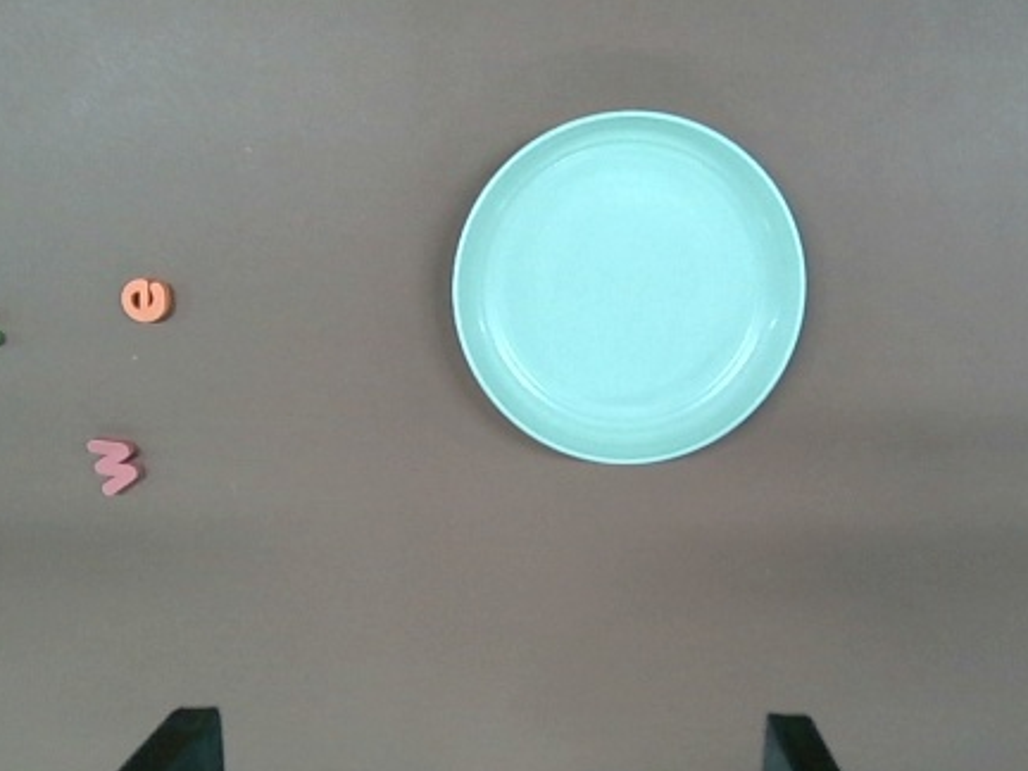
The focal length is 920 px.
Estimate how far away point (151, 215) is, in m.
0.528
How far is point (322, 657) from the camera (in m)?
0.588
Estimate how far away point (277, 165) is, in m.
0.523
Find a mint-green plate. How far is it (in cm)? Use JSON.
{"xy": [629, 279], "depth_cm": 53.5}
